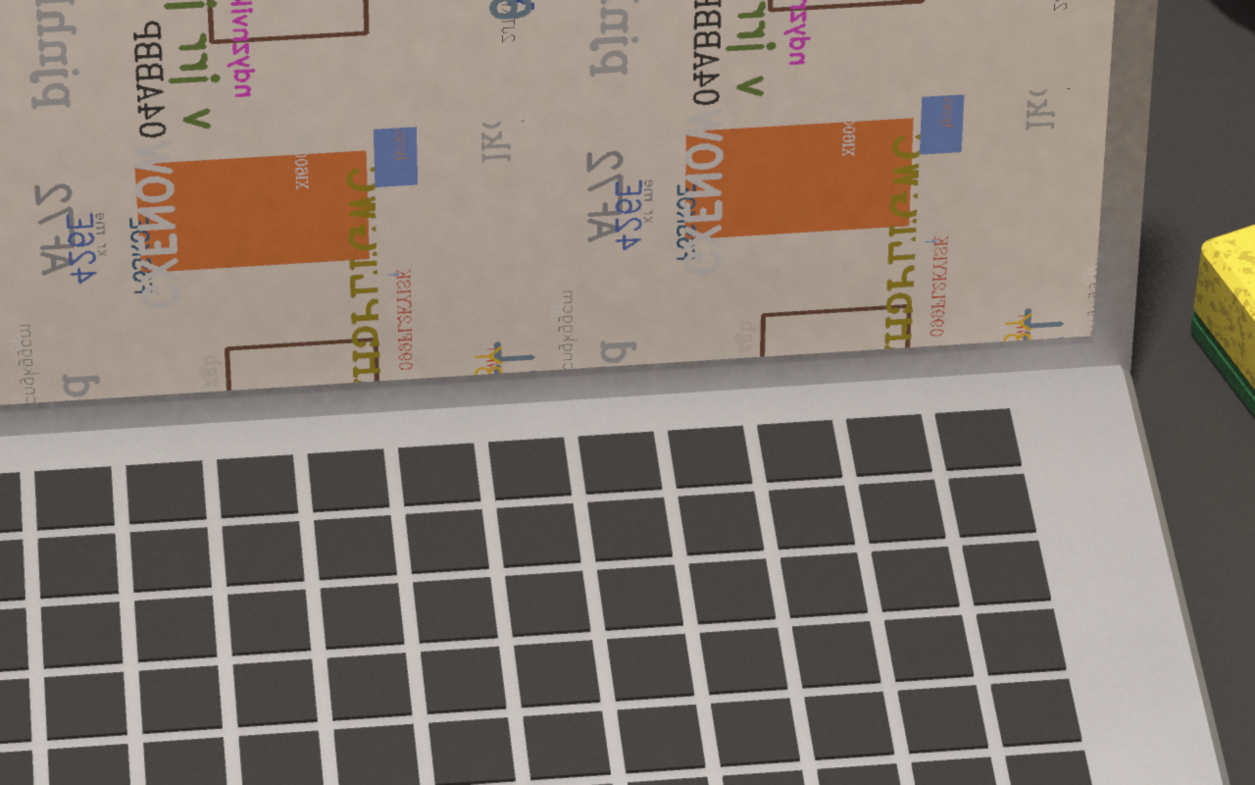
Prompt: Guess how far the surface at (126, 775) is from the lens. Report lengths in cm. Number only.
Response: 108.0

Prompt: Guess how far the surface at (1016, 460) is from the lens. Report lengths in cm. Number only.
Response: 114.5

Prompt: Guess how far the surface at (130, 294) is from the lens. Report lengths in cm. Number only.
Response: 112.6

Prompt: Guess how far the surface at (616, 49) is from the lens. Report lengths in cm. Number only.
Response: 110.4

